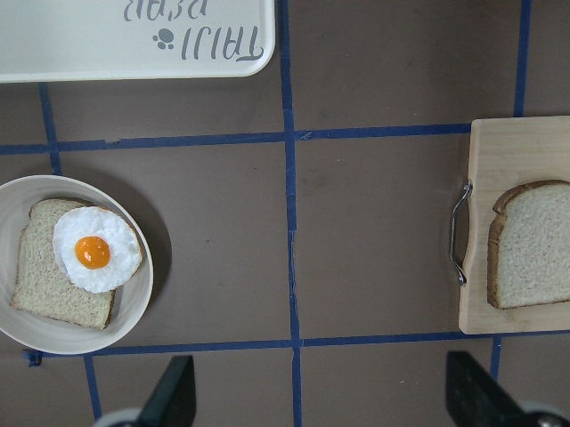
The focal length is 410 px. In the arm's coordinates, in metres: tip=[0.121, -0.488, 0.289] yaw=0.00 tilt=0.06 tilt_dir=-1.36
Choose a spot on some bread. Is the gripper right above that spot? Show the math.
Bread: at (529, 230)
Where the gripper would land: (294, 220)
Error right in the image ≈ 0.242 m
Error up in the image ≈ -0.012 m
Image right, in the arm's axes = (cos(yaw), sin(yaw)) = (cos(0.00), sin(0.00)) = (1.000, 0.000)
Image up, in the arm's axes = (-sin(yaw), cos(yaw)) = (0.000, 1.000)
Move = error right × image right + error up × image up = 0.242 × (1.000, 0.000) + (-0.012) × (0.000, 1.000) = (0.242, -0.012) m
Goal = tip + move = (0.121, -0.488) + (0.242, -0.012) = (0.363, -0.500) m
Distance to move = √(0.242² + (-0.012)²) = 0.242 m
Lined up (within 0.02 m)? 0.242 ≥ 0.02, so no
